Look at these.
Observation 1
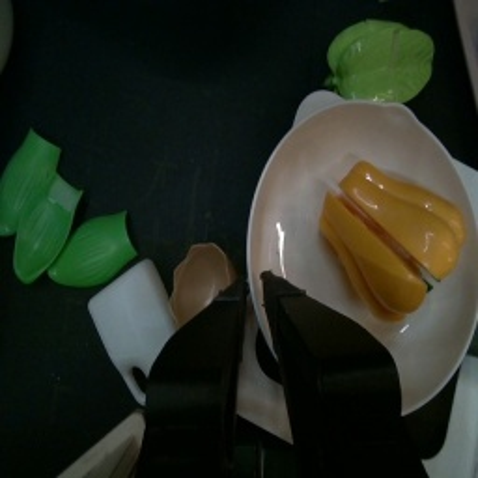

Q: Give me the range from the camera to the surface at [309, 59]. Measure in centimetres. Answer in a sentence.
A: The z-distance from the camera to the surface at [309, 59] is 22.2 centimetres.
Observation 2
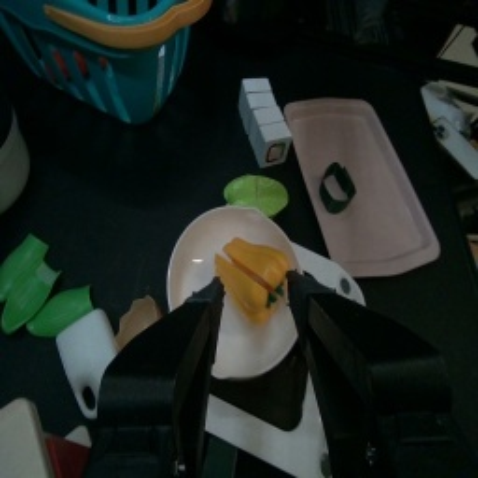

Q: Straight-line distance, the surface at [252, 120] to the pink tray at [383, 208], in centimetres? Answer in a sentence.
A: The actual distance between the surface at [252, 120] and the pink tray at [383, 208] is close to 19.9 centimetres.
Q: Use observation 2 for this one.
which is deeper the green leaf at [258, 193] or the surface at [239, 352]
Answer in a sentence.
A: Of the pair the green leaf at [258, 193] and the surface at [239, 352], the one farther out is the green leaf at [258, 193].
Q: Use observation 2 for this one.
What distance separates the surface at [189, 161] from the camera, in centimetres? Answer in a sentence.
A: The surface at [189, 161] sits 38.4 centimetres from the camera.
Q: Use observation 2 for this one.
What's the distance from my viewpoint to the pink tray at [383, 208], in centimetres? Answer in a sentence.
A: From where the picture was taken, the pink tray at [383, 208] is about 39.7 centimetres away.
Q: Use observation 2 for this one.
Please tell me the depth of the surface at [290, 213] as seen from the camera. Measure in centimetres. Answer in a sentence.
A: Along the camera's viewing axis, the surface at [290, 213] is 36.4 centimetres out.
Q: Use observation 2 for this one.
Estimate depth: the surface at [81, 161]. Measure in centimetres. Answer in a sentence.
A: Along the camera's viewing axis, the surface at [81, 161] is 35.9 centimetres out.
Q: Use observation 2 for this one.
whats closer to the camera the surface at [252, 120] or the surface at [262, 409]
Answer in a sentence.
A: Of the surface at [262, 409] and the surface at [252, 120], the one nearer the lens is the surface at [262, 409].
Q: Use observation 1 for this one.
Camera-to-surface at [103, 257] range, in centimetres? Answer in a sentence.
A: The surface at [103, 257] sits 19.1 centimetres from the camera.
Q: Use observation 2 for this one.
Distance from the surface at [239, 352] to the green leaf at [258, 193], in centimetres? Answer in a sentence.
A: Taking depth into account, the green leaf at [258, 193] and the surface at [239, 352] are 14.8 centimetres apart.
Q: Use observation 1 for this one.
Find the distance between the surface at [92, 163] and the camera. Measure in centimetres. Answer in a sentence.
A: From where the picture was taken, the surface at [92, 163] is about 20.5 centimetres away.
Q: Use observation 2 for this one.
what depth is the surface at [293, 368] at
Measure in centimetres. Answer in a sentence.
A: Seen from the camera, the surface at [293, 368] lies at a depth of 25.6 centimetres.
